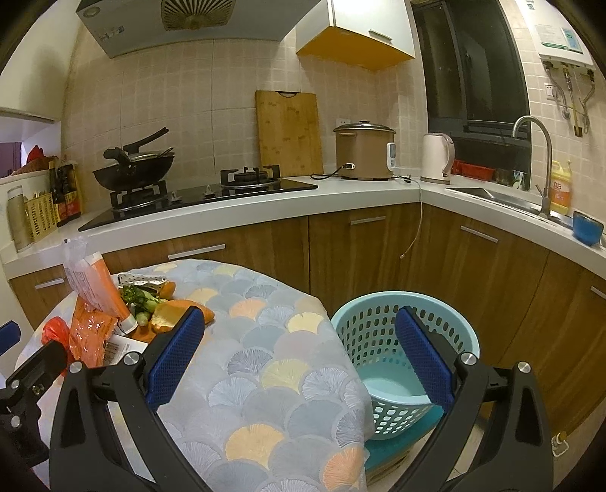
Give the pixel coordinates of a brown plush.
I can't spot any brown plush.
the depth at the point at (190, 422)? Use a full sentence.
From the viewpoint of this photo, the point at (190, 422) is 165 millimetres away.
Depth to the point at (236, 441), please. Use a full sentence.
From where the picture was taken, the point at (236, 441) is about 154 millimetres away.
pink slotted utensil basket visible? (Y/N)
N
